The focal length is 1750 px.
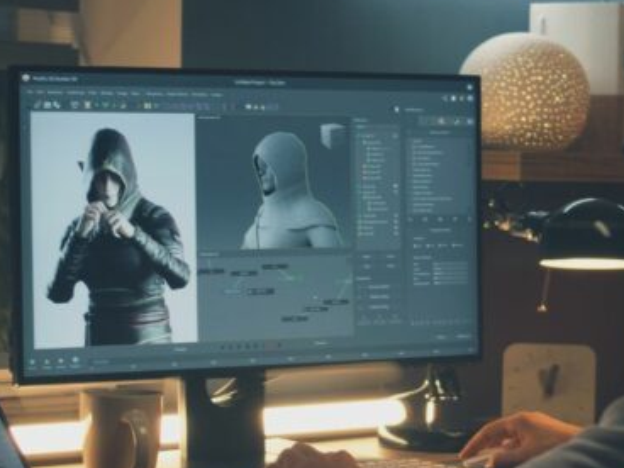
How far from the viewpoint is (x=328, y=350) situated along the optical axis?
2.16 meters

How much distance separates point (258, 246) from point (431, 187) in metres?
0.25

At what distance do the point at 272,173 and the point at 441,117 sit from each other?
0.81 feet

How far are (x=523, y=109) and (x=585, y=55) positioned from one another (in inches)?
9.5

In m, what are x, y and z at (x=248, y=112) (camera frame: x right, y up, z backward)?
(-0.07, 0.14, -2.10)

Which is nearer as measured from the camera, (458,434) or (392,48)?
(458,434)

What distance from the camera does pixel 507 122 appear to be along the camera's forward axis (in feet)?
8.12

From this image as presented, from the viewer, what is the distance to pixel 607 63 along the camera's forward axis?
2648 mm

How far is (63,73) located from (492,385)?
0.85 metres

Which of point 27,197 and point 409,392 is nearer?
point 27,197

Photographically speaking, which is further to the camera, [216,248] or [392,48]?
[392,48]

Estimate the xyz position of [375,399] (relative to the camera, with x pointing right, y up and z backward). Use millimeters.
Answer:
(94, -245, -2588)

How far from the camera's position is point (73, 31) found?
2.60 meters

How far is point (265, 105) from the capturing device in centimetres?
211

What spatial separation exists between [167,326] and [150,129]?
231mm

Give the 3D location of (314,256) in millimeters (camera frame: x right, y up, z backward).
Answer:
(3, -28, -2148)

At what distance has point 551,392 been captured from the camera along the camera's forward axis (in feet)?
7.80

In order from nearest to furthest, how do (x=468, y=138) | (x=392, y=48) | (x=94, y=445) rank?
(x=94, y=445) < (x=468, y=138) < (x=392, y=48)

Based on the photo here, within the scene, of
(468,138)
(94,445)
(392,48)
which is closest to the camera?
(94,445)

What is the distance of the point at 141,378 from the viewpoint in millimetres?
2068

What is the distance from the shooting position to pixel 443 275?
2228mm

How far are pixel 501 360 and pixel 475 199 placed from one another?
39 cm

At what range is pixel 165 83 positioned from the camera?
80.9 inches
